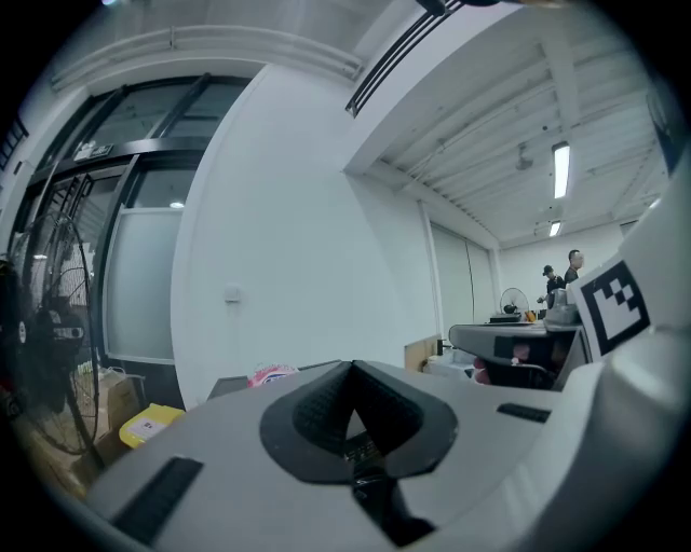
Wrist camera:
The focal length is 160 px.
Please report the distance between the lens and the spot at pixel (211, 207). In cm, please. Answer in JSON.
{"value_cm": 80.9}
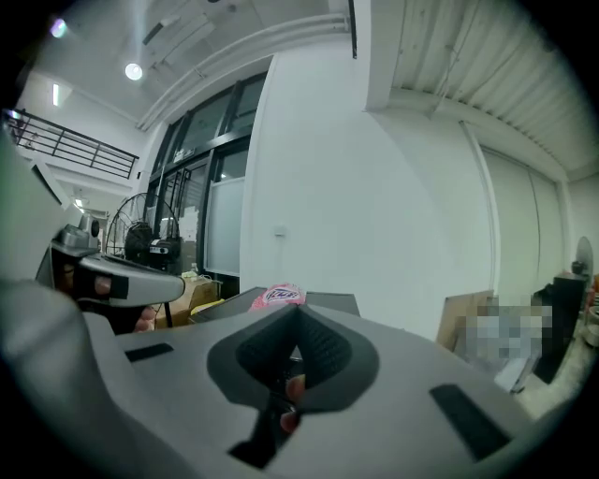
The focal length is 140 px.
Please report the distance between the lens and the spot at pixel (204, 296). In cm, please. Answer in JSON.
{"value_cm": 129.0}
